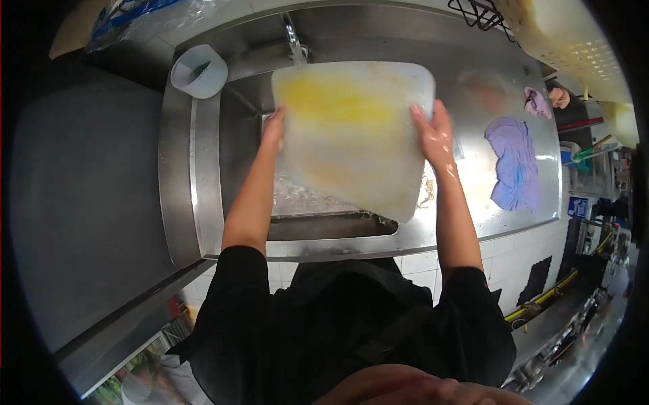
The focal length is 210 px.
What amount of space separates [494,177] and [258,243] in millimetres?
713

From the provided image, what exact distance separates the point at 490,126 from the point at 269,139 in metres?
0.685

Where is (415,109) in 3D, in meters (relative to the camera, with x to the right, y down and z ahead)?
(0.145, -0.143, 0.301)

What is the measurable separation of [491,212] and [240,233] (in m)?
0.727

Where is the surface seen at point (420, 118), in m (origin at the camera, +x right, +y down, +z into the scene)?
(0.151, -0.126, 0.300)

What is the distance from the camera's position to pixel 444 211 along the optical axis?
34.1 cm

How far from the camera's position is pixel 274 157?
481 millimetres

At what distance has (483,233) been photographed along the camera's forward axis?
531mm

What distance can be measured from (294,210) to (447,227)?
69.3 cm

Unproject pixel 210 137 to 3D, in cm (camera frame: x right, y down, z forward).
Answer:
(-36.8, -18.1, 55.9)

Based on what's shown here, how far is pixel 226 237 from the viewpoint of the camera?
345 mm

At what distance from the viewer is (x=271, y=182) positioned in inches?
18.16

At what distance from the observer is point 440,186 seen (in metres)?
0.332

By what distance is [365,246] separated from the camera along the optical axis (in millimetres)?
556

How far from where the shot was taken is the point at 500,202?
0.519m

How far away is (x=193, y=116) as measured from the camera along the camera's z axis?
552 millimetres
